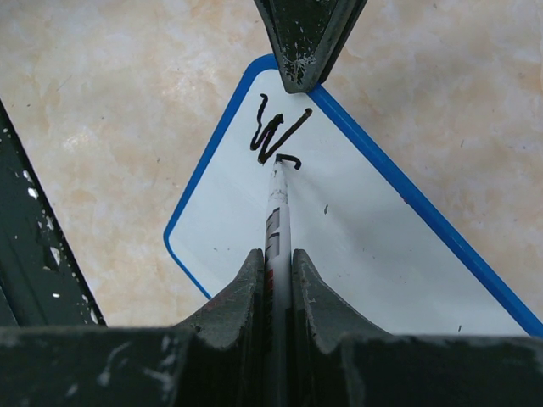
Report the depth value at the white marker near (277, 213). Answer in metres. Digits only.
0.147

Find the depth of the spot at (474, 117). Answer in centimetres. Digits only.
32.1

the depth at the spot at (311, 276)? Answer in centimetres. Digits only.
10.4

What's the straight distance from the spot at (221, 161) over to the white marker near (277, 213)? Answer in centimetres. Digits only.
7.6

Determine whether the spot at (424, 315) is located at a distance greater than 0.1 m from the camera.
Yes

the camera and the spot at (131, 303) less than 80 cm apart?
Yes

